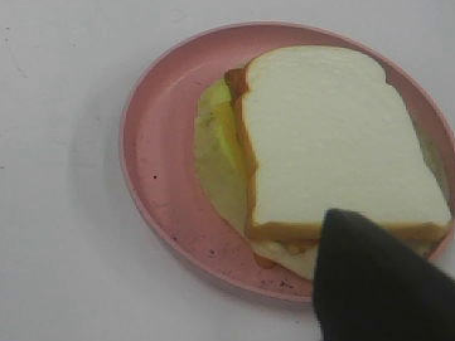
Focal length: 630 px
Prompt: Operator question: is the whole sandwich seen at (x=306, y=134) to the gripper's left in this view?
Response: Nope.

Prompt: Compute the lateral displacement of the pink plate seen at (x=172, y=200) from the center of the fingertips. Answer in cm.
Response: right: 2.5

Prompt: how far ahead of the gripper tips is the whole sandwich seen at (x=306, y=134) along its axis
Answer in cm. Number only.
Response: 22.7

Prompt: Along the tool's pointing axis, how far past the tip is the pink plate seen at (x=172, y=200)? Answer in cm. Number only.
Response: 24.1

